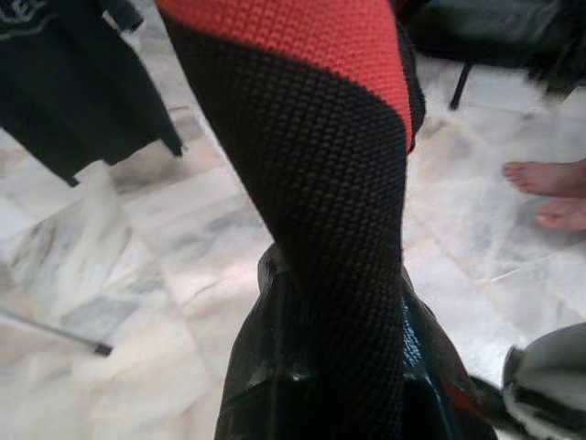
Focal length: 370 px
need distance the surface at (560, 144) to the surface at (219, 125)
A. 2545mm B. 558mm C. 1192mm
C.

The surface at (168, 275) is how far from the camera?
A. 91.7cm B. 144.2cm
A.

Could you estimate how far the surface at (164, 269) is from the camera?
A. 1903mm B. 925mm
B.

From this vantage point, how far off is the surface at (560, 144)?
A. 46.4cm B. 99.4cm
B.

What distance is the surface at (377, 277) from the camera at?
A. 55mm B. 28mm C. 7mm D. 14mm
A.

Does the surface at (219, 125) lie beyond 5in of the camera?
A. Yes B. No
B.

